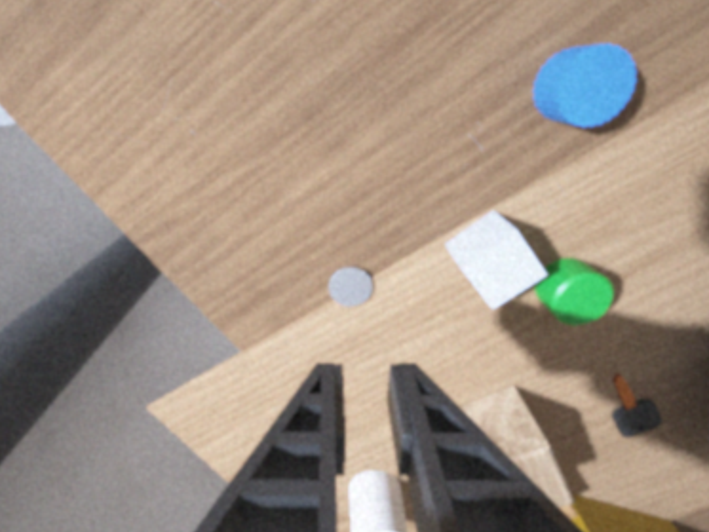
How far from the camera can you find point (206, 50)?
0.17 m

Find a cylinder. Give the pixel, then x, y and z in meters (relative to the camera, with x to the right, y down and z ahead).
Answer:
(574, 291), at (0.097, 0.012, 0.195)

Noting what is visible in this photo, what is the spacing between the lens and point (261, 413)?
9.49 inches

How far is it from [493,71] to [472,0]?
27mm

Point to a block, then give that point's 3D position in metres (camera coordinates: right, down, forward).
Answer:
(495, 259), at (0.057, -0.002, 0.179)

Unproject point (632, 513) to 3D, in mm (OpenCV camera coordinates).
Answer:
(180, 164, 287)

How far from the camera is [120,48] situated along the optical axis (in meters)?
0.16

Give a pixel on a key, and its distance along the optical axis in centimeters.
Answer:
[633, 411], 25.0 centimeters

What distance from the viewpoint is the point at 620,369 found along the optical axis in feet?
0.79

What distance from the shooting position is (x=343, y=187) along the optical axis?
191 mm

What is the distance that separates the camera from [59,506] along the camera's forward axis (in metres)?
0.41

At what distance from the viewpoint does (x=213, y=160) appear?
18.2 centimetres

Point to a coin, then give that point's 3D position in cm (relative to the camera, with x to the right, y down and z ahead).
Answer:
(350,285), at (-0.3, 1.0, 20.8)

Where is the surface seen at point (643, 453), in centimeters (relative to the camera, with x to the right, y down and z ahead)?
(17.6, 11.6, 27.0)

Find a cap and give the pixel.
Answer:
[584, 84]

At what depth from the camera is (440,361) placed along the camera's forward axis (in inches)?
9.16
